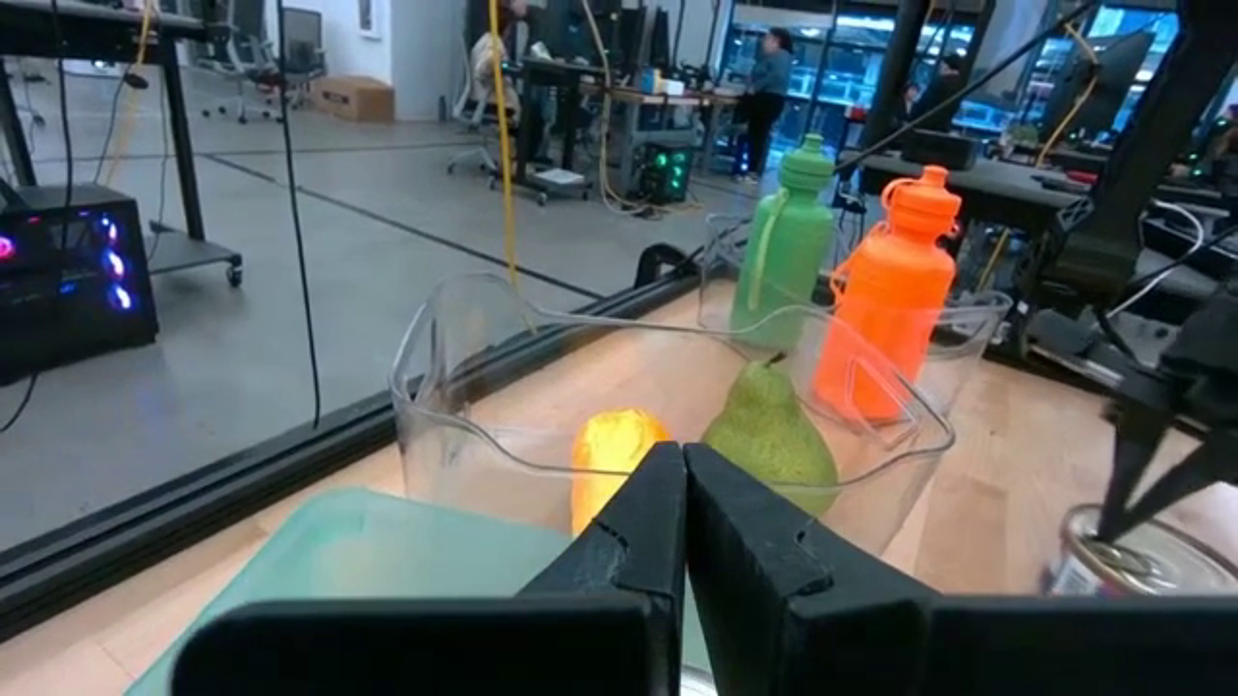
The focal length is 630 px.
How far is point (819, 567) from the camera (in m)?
0.064
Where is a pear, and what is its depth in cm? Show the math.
Pixel: (763, 434)
Edge pixels: (730, 391), (833, 459)
Apparent size = √((833 - 730)² + (459 - 391)²) = 123 px
Physical size ≈ 6.7 cm
Depth = focal length · physical size / apparent size = 630 · 6.7 / 123 = 34.3 cm
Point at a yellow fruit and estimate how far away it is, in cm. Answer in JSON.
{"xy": [621, 434], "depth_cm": 32.8}
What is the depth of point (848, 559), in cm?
6.5
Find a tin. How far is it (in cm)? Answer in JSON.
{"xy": [1107, 569], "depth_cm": 32.6}
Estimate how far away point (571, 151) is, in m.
4.526
